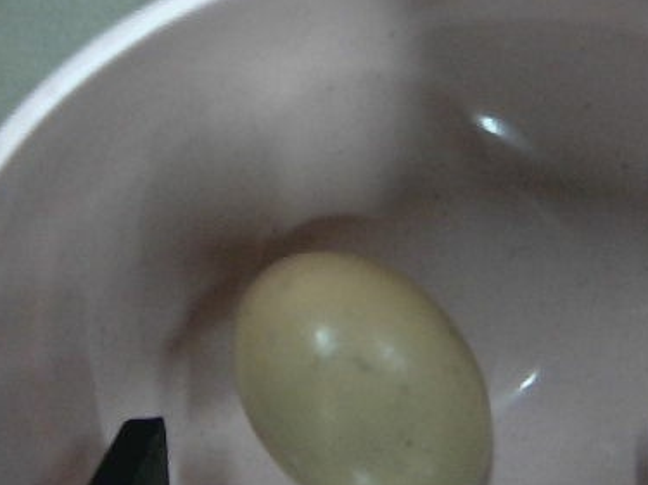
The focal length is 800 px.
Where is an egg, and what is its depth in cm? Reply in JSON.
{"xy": [363, 396], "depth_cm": 14.3}
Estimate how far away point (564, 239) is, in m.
0.167
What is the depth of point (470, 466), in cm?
14.9
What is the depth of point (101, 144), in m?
0.119
